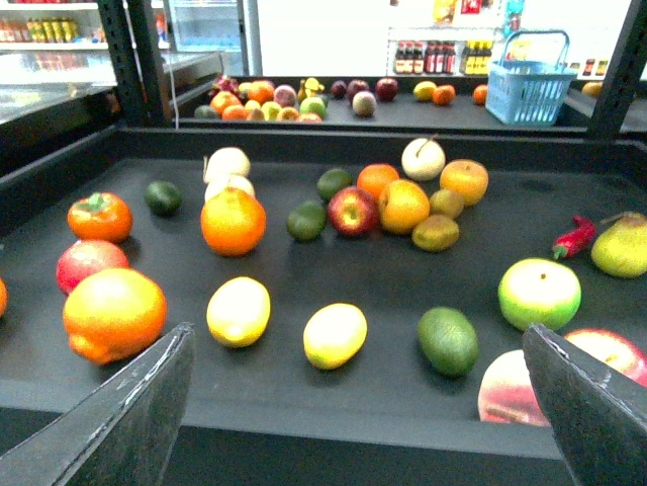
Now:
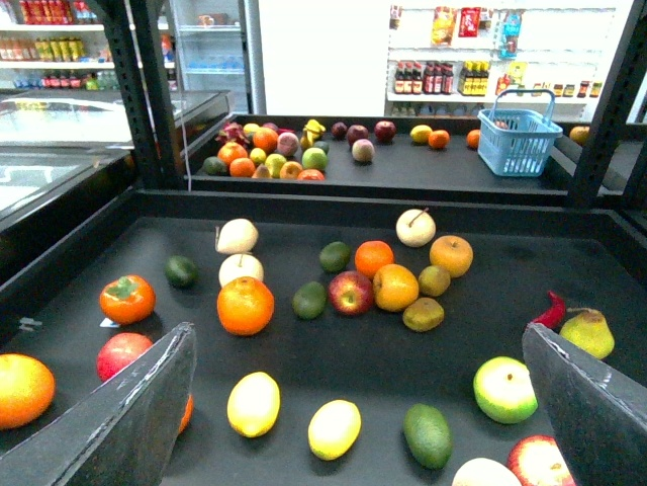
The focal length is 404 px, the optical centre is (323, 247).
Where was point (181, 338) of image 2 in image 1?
on the gripper
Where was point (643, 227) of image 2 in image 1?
out of view
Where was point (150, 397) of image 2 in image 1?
on the gripper
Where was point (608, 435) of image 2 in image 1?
on the gripper
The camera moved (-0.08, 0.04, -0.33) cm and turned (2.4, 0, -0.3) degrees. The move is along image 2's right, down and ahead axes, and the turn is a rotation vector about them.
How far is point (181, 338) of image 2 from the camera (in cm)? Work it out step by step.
In image 1: it moves with the camera, so can't triangulate
Depth ~ 9.1 cm
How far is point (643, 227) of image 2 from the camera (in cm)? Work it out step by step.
In image 1: out of view, so can't triangulate
Depth ~ 90.6 cm
